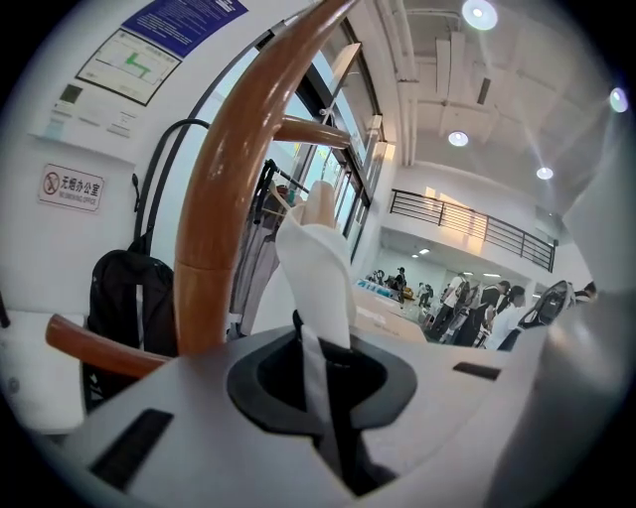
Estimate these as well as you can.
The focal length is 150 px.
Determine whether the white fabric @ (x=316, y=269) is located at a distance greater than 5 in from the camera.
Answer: nope
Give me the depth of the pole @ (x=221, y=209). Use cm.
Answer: 5.9 cm
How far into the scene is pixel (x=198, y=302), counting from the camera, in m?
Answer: 0.075 m
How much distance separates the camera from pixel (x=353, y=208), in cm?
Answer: 262.0 cm
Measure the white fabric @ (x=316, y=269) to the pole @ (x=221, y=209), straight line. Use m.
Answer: 0.061 m
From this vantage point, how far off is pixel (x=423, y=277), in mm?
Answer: 4615 mm
